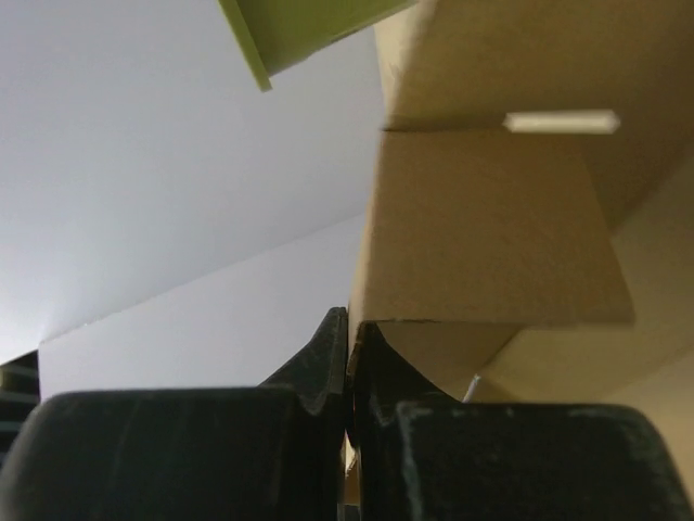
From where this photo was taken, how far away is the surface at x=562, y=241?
3.7 in
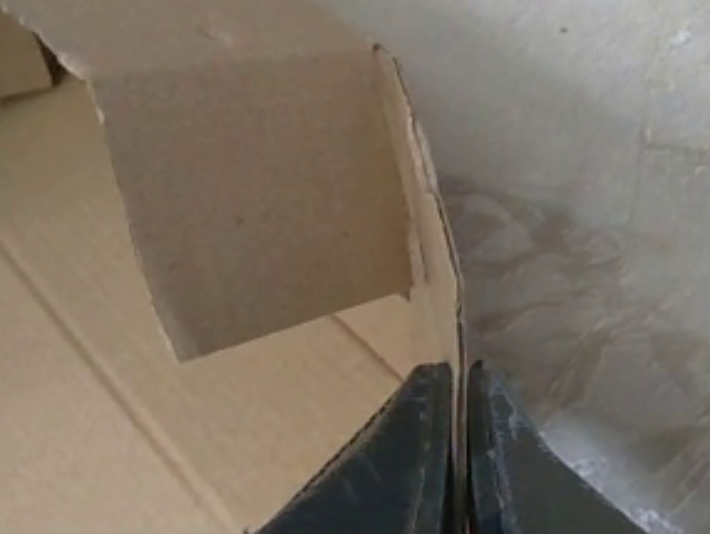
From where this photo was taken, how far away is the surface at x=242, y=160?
6.4 in
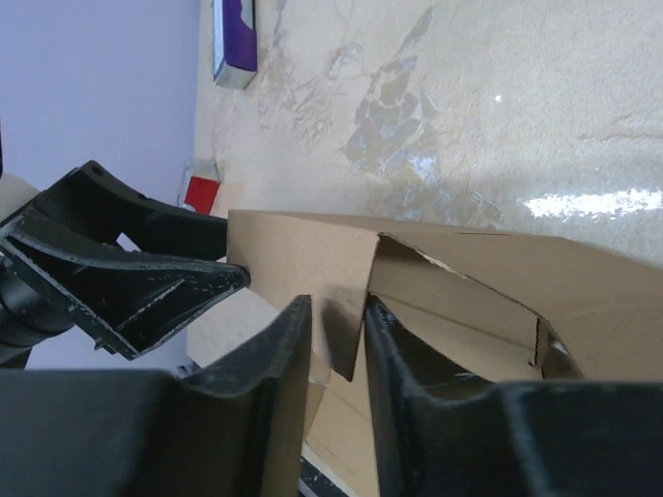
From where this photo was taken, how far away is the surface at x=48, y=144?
24.9 in
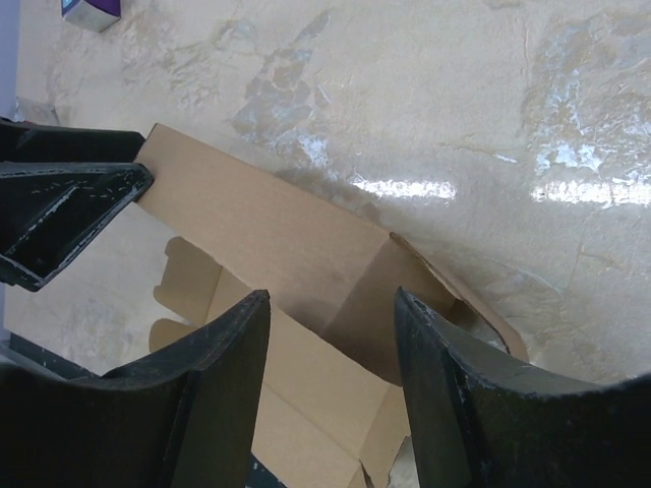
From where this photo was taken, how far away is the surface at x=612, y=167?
7.5 in
